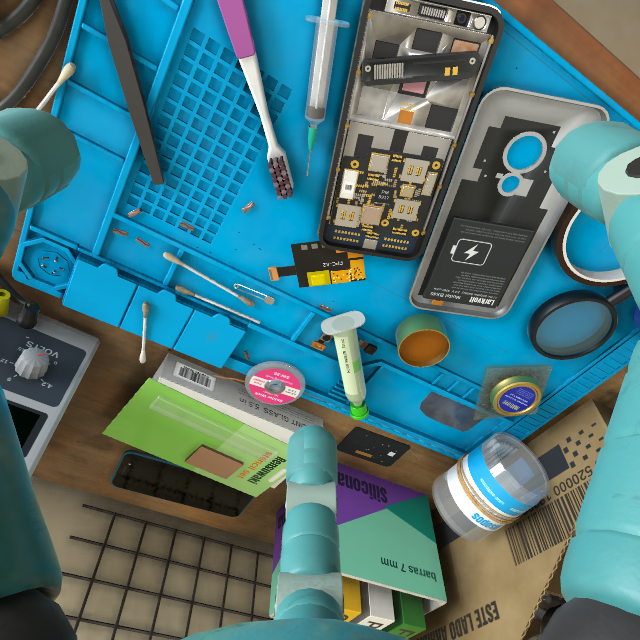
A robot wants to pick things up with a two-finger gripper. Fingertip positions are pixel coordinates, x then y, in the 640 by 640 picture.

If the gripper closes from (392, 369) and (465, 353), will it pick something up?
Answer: No

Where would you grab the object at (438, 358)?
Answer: [[382, 345], [460, 327]]

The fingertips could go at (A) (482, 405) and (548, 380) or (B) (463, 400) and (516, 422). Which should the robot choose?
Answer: A

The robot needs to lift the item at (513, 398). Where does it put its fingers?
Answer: [[478, 405], [551, 380]]

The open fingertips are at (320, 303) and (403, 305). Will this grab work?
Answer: No

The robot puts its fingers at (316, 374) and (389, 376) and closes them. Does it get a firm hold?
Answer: Yes

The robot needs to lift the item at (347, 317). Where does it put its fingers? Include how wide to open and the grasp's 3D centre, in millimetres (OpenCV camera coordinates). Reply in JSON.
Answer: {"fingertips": [[327, 367], [376, 361]], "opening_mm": 39, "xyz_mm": [26, 36, 396]}

